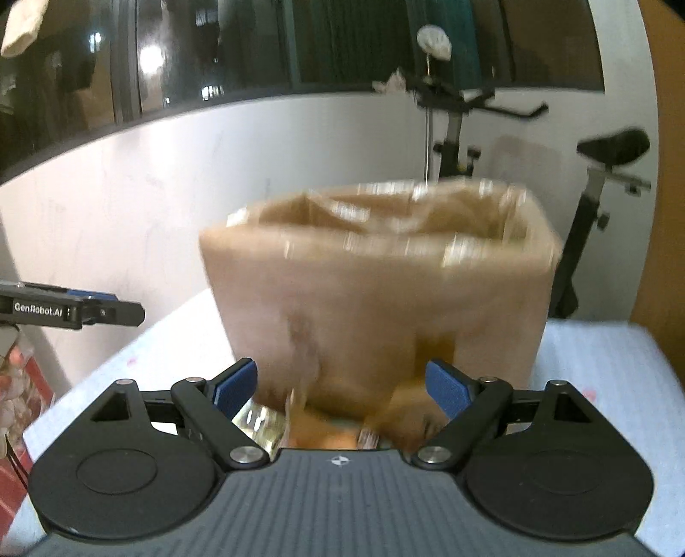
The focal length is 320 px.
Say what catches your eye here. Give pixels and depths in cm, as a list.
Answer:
- blurred packets [300, 429]: 25.5 cm

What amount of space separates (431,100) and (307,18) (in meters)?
0.783

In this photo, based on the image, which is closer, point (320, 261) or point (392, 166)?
point (320, 261)

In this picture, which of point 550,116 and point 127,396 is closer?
point 127,396

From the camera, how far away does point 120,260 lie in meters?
0.963

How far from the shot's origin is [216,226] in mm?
272

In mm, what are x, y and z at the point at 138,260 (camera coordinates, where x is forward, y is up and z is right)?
(1001, 81, -743)

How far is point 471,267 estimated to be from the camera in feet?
0.560

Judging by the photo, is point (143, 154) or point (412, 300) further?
point (143, 154)

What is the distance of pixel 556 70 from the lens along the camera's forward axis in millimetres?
821

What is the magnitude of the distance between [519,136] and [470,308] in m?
1.218

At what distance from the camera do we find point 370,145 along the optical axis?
1322 mm

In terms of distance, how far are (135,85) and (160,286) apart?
0.821 meters

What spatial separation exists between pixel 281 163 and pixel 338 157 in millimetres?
245

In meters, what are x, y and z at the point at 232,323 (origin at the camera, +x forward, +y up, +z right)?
(0.301, -0.040, -0.107)

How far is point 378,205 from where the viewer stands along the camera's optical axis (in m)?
0.383

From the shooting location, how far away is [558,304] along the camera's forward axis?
0.885m

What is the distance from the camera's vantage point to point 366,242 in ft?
0.653
